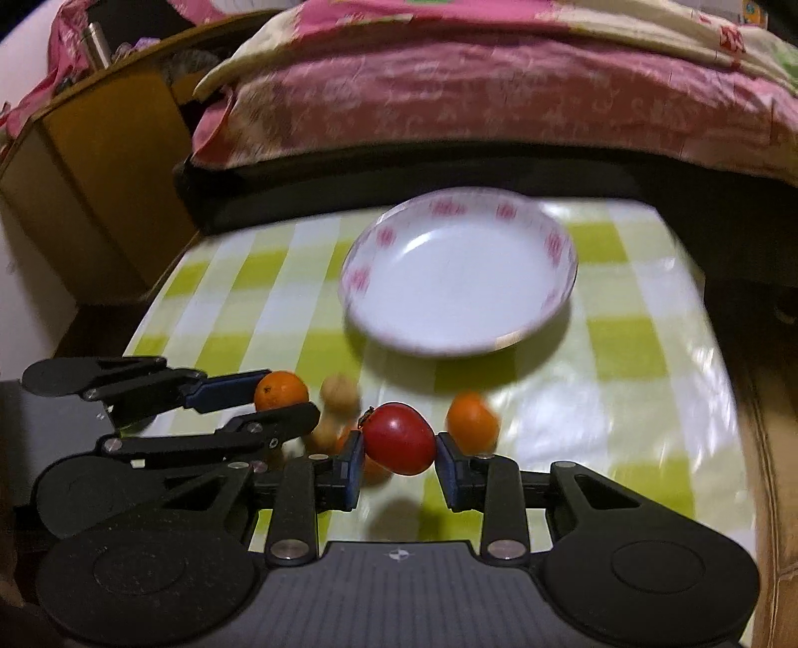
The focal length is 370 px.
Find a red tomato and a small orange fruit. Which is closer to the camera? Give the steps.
Red tomato: at (397, 437), depth ≈ 13.4 cm
Small orange fruit: at (281, 388), depth ≈ 18.1 cm
Compare the depths: 13.4 < 18.1
Closer to the camera: red tomato
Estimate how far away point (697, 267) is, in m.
0.321
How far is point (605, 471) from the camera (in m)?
0.187
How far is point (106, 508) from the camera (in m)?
0.074
